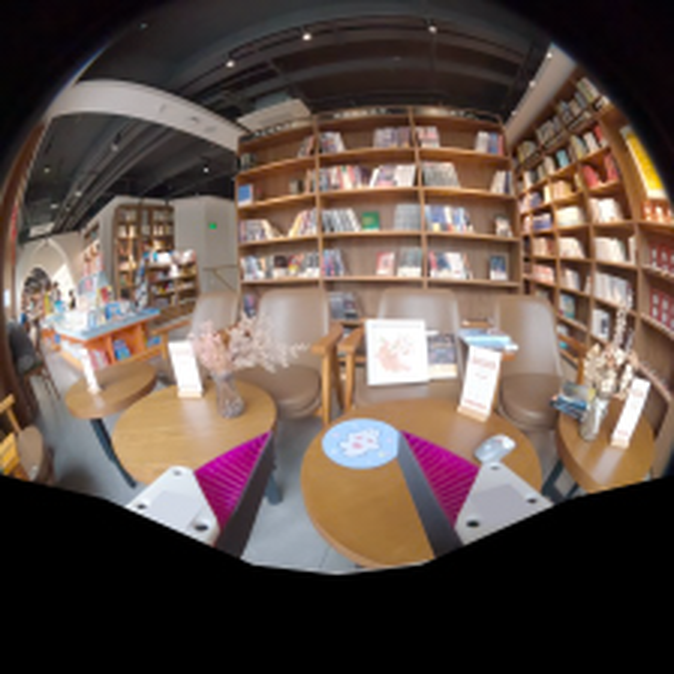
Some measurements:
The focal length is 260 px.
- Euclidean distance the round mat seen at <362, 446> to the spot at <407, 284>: 1.94 meters.
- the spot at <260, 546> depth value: 0.71 meters.
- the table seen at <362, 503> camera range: 0.44 meters.
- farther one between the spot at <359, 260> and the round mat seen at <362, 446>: The spot at <359, 260>.
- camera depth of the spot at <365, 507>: 0.43 meters.
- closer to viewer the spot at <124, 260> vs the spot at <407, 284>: The spot at <407, 284>.
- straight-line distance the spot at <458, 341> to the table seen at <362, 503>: 0.99 meters.
